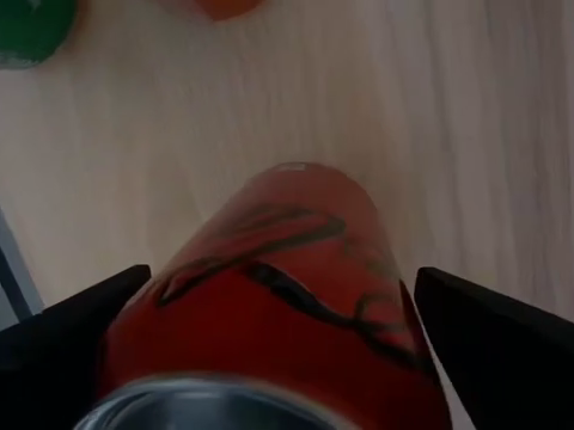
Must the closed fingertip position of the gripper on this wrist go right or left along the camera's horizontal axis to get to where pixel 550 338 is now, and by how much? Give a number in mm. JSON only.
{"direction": "right", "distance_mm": 44}

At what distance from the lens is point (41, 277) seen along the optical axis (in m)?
0.187

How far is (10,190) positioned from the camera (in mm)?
175

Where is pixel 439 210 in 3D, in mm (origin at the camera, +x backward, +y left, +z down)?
(-200, -75, -2)

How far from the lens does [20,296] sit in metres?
1.279

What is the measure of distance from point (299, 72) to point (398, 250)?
109mm

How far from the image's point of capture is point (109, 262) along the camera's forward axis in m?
0.179

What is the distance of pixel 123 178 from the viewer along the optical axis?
0.166m

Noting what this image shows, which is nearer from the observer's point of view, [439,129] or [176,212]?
[176,212]

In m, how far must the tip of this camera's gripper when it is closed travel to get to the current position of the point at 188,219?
0.075

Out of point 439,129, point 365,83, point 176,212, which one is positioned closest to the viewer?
point 365,83

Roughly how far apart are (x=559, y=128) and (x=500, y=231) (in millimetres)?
52

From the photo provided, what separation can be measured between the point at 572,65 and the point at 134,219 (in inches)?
7.97

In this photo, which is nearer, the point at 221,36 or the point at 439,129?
the point at 221,36

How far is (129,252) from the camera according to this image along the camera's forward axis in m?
0.176

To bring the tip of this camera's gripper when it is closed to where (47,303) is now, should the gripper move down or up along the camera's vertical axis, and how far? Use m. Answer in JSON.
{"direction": "down", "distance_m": 0.027}

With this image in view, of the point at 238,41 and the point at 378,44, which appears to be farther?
the point at 378,44

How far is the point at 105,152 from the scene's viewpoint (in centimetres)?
16.3

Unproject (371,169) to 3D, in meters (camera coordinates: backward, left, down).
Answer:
(-0.197, -0.041, -0.023)

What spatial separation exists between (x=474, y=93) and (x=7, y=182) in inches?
8.75

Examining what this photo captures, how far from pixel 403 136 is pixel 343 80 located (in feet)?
0.194

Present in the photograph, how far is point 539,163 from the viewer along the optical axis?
18.9cm

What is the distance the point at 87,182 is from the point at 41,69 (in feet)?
0.167

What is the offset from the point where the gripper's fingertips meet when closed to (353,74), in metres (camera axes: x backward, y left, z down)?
(-0.034, -0.023, -0.071)

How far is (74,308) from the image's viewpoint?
0.073 m

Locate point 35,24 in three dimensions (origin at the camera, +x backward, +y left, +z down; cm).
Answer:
(-13.2, 9.1, -6.9)

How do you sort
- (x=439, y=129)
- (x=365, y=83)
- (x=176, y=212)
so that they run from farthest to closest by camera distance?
(x=439, y=129) → (x=176, y=212) → (x=365, y=83)
